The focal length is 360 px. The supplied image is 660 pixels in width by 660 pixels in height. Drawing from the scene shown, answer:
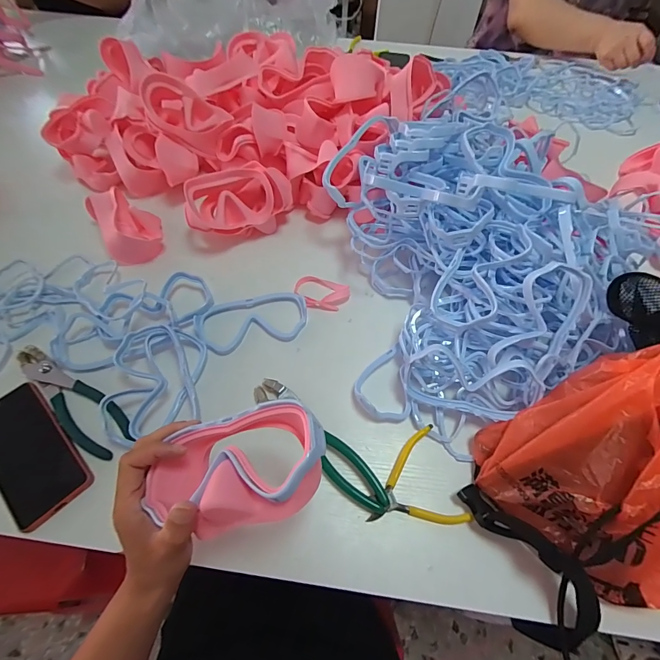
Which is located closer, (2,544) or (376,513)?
(376,513)

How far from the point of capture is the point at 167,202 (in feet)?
2.084

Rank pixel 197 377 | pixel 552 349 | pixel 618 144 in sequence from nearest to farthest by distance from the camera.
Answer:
pixel 552 349, pixel 197 377, pixel 618 144

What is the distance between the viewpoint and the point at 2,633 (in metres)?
0.956

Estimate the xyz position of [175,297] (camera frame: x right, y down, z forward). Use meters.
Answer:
(-0.225, -0.047, 0.520)

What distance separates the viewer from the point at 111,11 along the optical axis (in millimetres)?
1003

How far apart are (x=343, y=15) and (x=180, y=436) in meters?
2.643

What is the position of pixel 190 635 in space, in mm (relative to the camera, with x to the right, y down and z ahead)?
(-175, 385, 452)

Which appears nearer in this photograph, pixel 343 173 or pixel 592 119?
pixel 343 173

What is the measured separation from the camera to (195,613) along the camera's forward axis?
45.3cm

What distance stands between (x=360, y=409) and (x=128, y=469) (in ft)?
0.840

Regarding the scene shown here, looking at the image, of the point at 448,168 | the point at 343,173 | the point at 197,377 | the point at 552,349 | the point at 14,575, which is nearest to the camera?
the point at 552,349

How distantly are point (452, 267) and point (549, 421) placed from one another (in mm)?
203

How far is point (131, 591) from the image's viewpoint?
0.919 feet

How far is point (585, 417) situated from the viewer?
34.6 centimetres

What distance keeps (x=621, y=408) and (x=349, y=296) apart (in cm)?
34.0

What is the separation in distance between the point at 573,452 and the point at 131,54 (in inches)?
38.00

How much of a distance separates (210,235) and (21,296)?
28.2 cm

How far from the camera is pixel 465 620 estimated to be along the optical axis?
98.0 cm

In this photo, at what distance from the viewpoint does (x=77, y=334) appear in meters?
0.486

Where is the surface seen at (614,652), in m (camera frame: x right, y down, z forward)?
(0.750, 0.851, 0.945)

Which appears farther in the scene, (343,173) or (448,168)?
(343,173)

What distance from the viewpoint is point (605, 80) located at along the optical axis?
0.857 m
